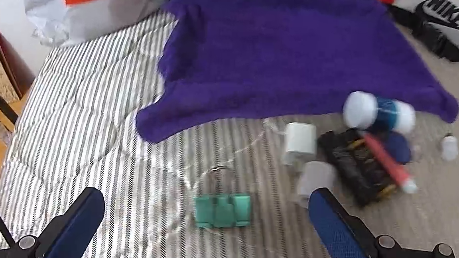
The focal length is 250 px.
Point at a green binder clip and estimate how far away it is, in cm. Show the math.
Location: (223, 209)
Opposite edges: (194, 211), (250, 211)
Span in the image = 250 - 194 = 56 px
Physical span: about 4.3 cm
Depth = focal length * physical span / span in the image = 250 * 4.3 / 56 = 19.2 cm
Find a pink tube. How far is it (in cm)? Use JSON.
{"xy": [387, 161], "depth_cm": 18.4}
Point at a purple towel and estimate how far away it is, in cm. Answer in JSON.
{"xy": [286, 53], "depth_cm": 29.0}
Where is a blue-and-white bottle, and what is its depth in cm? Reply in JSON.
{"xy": [378, 116], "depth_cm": 18.9}
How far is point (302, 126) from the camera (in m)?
0.20
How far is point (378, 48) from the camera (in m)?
0.29
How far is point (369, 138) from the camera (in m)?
0.20
